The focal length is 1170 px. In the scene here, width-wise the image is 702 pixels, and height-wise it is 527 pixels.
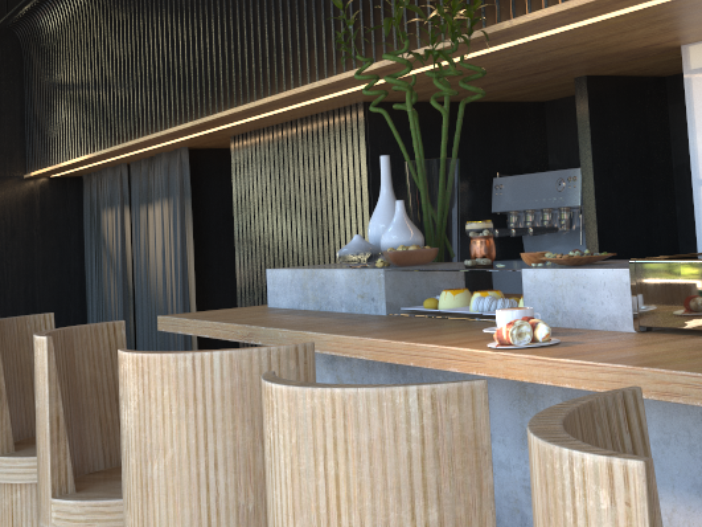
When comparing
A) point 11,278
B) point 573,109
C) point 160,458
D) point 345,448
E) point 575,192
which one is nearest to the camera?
point 345,448

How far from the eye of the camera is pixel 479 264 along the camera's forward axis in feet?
12.0

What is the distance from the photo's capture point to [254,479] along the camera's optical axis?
94.8 inches

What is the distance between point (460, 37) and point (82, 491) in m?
2.13

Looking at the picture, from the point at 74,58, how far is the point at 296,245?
3.63 meters

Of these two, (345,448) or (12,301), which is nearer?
(345,448)

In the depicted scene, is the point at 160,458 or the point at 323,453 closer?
the point at 323,453

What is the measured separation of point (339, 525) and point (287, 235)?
577cm

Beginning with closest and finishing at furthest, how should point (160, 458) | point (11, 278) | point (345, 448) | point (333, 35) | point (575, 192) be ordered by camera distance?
point (345, 448), point (160, 458), point (333, 35), point (575, 192), point (11, 278)

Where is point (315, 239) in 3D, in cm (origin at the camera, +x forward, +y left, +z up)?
(707, 21, 15)

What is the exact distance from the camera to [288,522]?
1.80 m

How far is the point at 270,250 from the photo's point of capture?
770 centimetres

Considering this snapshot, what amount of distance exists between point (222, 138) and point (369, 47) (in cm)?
324

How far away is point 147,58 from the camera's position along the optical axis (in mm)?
8123

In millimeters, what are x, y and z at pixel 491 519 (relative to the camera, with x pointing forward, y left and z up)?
(1676, -197, -352)

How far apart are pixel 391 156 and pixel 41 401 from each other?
3562mm

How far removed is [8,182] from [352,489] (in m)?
10.5

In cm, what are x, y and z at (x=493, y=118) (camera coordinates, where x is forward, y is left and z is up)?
(678, -83, 84)

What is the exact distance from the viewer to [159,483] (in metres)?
2.46

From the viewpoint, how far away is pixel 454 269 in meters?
3.51

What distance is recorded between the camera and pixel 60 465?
3185 mm

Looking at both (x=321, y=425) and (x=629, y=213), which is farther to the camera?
(x=629, y=213)

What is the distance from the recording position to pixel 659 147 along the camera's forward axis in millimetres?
5927
